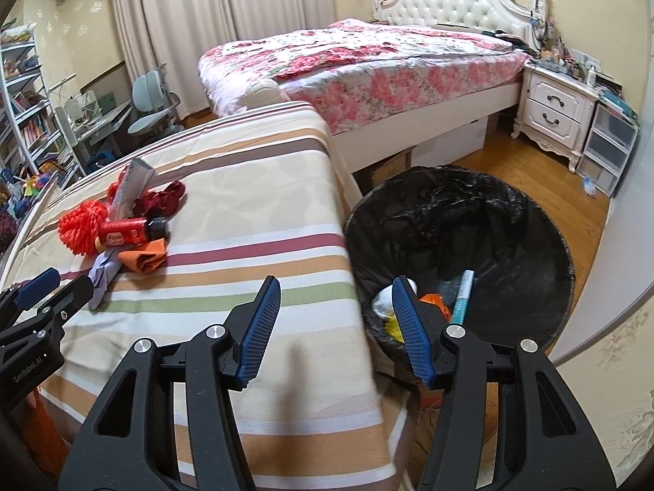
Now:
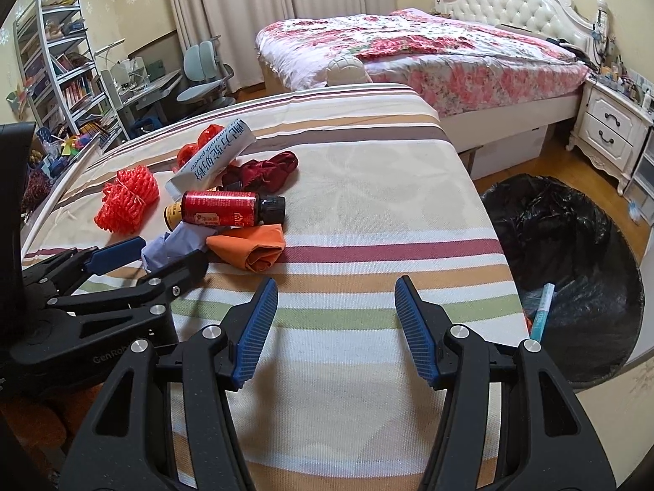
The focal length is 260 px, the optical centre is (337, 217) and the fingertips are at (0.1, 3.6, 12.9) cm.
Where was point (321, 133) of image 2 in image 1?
[214, 160]
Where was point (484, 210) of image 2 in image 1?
[331, 208]
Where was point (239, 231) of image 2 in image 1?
[140, 247]
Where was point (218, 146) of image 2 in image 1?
[123, 184]
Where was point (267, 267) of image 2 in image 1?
[151, 270]
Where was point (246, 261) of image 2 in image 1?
[137, 266]
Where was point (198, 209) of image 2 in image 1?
[109, 234]
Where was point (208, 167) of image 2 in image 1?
[118, 202]
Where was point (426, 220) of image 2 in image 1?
[271, 223]
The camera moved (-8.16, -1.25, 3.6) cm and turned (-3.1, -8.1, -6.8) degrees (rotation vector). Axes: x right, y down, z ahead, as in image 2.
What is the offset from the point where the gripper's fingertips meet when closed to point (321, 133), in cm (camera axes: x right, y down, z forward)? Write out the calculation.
Same point in image 1: (214, 160)
Lens distortion: too large to triangulate
Estimated depth ≈ 26.0 cm
Right of the camera ≈ -1.6 cm
Down from the camera ≈ -8.8 cm
Offset = (right, down, depth) − fingertips = (-1.6, -8.8, 26.0) − (0.1, 3.6, 12.9) = (-1.7, -12.4, 13.1) cm
Between the fingers? no
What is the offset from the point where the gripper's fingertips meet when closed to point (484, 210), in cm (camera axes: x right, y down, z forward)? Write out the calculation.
Same point in image 1: (331, 208)
Lens distortion: too large to triangulate
Estimated depth ≈ 16.6 cm
Right of the camera ≈ 10.6 cm
Down from the camera ≈ -0.5 cm
Offset = (right, down, depth) − fingertips = (10.6, -0.5, 16.6) − (0.1, 3.6, 12.9) = (10.5, -4.1, 3.7) cm
Between the fingers? no
